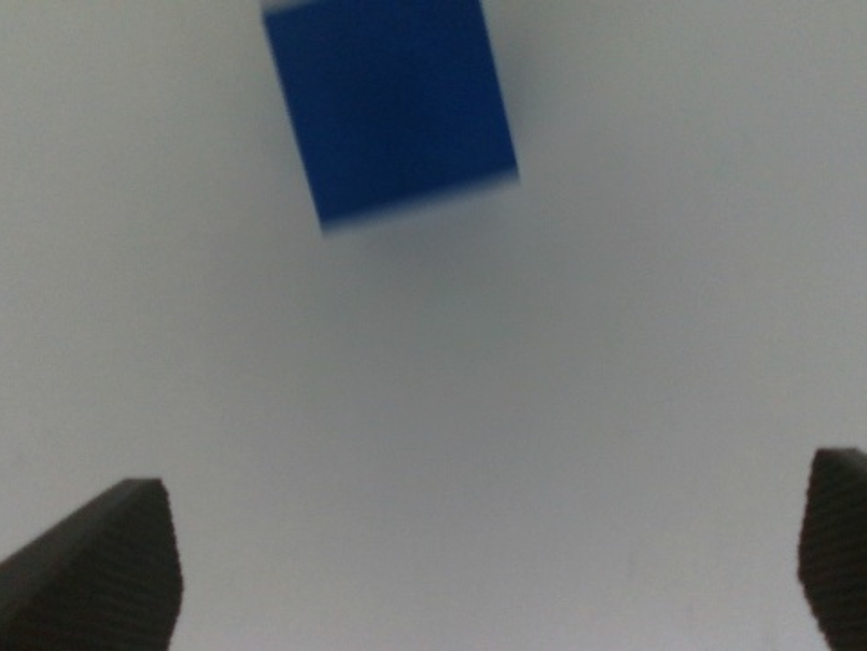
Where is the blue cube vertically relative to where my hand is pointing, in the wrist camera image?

Go 5.1 centimetres up.

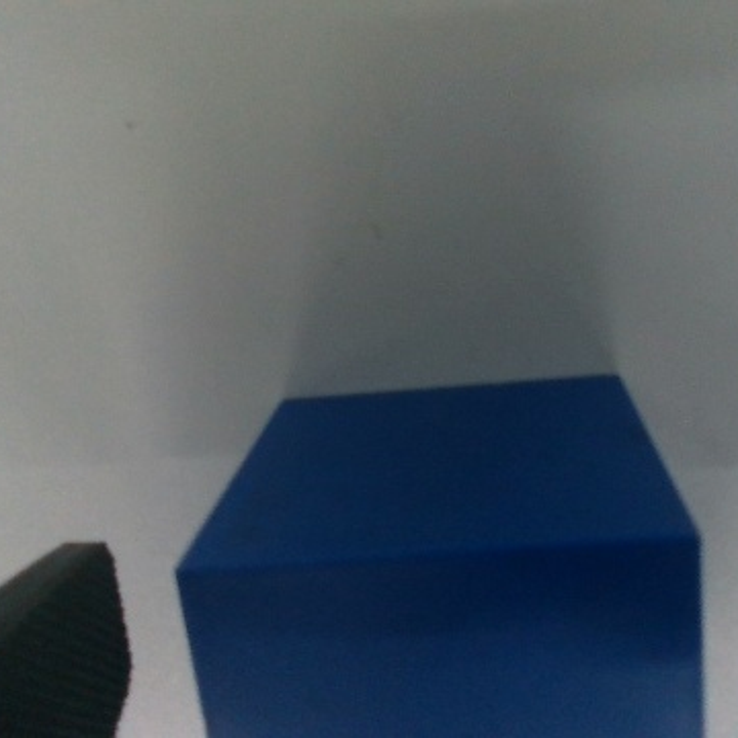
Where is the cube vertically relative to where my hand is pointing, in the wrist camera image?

Go 1.1 centimetres up.

